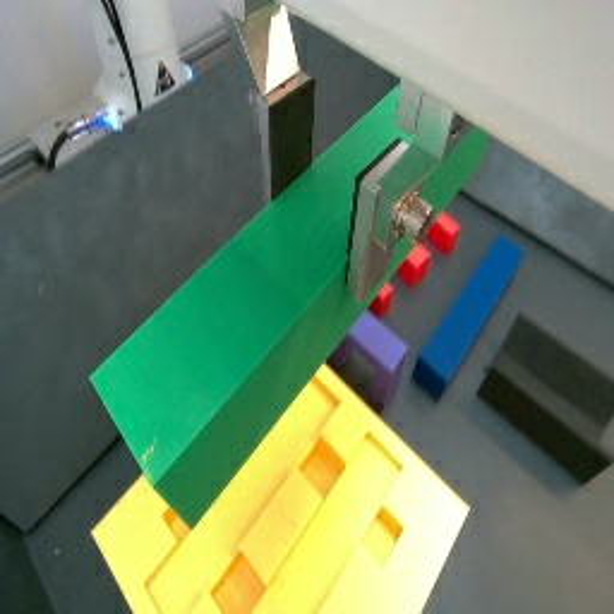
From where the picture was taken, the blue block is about 16 inches away.
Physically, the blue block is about 8 inches in length.
